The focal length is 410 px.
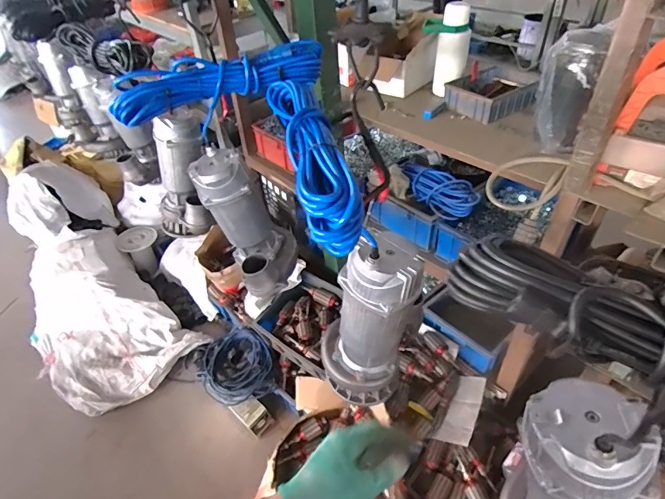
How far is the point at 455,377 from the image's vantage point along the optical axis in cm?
145.4

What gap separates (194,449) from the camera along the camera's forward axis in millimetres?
1649

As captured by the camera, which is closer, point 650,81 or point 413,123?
point 650,81

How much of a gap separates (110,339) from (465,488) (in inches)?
62.96

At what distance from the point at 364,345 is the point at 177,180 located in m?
0.87

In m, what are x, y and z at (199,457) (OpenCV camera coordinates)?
(-0.528, 0.823, 1.637)

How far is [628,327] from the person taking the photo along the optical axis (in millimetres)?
299

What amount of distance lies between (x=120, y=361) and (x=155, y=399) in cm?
24.5

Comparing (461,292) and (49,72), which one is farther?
(49,72)

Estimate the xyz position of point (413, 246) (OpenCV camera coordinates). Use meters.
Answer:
(0.136, -0.004, 0.699)

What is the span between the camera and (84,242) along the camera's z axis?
2.14 meters

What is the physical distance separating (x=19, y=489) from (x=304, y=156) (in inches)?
81.48

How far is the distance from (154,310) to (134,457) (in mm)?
622

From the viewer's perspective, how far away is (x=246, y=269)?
3.284ft

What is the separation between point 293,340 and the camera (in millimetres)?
1508

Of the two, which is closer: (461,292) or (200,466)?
(461,292)

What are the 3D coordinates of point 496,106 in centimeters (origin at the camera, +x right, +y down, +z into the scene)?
(45.4, -39.6, 115.7)

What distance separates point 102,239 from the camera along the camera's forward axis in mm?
2214

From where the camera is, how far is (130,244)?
7.429 ft

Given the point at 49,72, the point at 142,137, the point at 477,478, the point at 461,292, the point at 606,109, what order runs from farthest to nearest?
the point at 49,72
the point at 142,137
the point at 477,478
the point at 606,109
the point at 461,292

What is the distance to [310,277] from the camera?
1715mm

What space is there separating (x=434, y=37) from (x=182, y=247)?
5.054 ft

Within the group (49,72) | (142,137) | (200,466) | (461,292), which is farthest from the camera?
(49,72)
